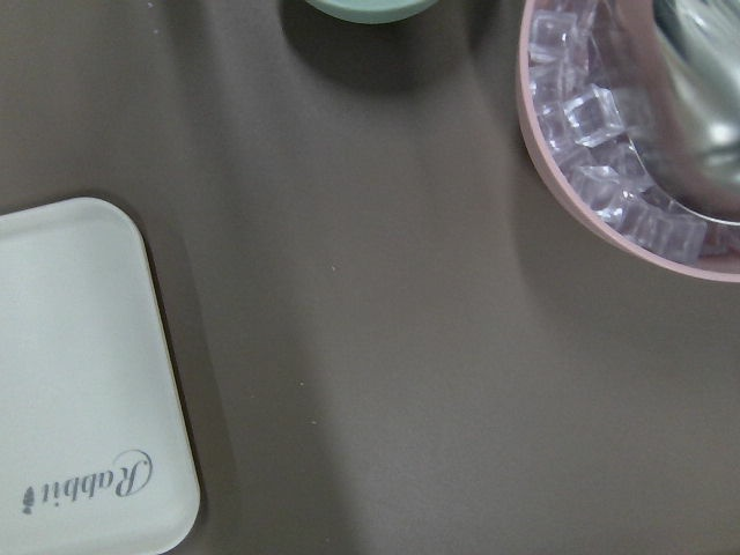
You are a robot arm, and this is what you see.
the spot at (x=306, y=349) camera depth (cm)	33.5
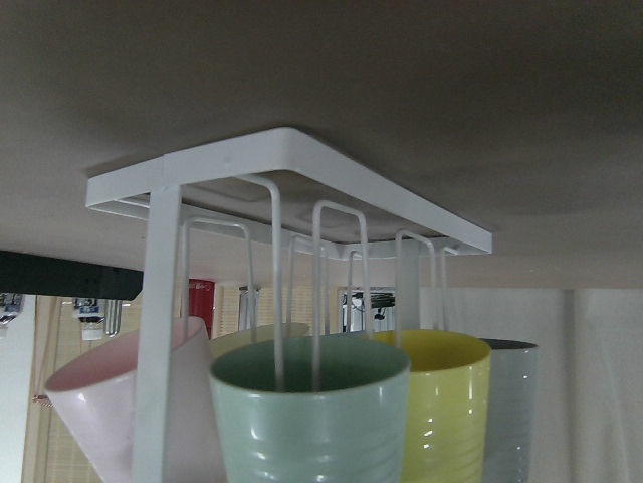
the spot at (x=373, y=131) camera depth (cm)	14.2
